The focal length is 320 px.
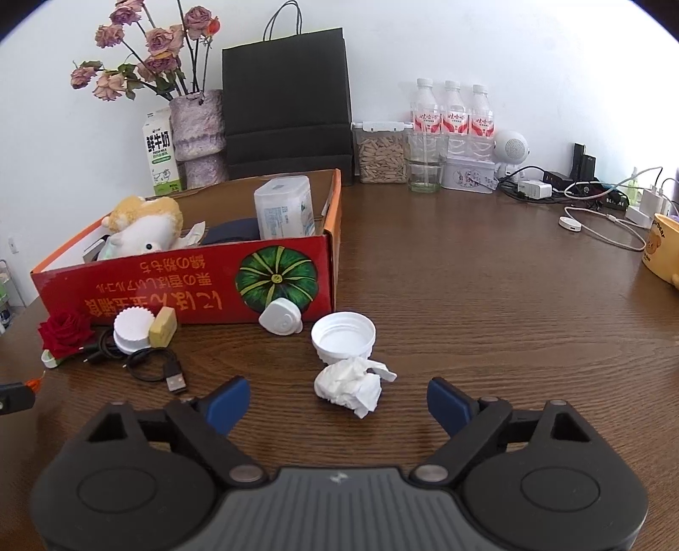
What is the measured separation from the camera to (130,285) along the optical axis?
0.214 m

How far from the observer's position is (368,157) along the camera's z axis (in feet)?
1.816

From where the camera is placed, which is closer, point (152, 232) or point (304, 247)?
point (304, 247)

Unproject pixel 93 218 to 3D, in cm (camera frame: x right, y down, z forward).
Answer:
(-81.7, -29.2, 78.0)

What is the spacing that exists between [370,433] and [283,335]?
99 mm

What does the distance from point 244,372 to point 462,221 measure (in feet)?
1.138

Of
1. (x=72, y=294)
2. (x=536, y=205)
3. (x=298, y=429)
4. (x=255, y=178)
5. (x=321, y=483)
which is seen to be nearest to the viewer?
(x=321, y=483)

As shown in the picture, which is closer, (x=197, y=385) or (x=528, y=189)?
(x=197, y=385)

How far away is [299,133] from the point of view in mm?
531

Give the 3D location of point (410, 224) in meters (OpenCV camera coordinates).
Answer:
(0.091, -0.107, 0.394)

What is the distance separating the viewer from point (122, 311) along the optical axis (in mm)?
232

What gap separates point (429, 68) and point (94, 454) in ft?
2.464

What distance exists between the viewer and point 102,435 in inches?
2.49

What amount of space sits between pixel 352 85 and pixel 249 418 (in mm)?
664

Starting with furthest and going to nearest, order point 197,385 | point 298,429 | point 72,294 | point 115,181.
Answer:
point 115,181
point 72,294
point 197,385
point 298,429

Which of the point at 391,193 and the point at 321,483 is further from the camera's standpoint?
the point at 391,193

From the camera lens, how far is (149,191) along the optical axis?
2.375ft

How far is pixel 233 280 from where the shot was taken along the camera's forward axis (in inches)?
8.35

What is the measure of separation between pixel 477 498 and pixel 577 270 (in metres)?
0.350

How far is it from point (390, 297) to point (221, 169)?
551 mm

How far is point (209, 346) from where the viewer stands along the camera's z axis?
22.1 cm

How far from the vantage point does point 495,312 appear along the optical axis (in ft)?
0.763

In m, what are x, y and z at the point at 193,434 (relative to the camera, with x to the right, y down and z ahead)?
(-0.036, 0.031, 0.067)
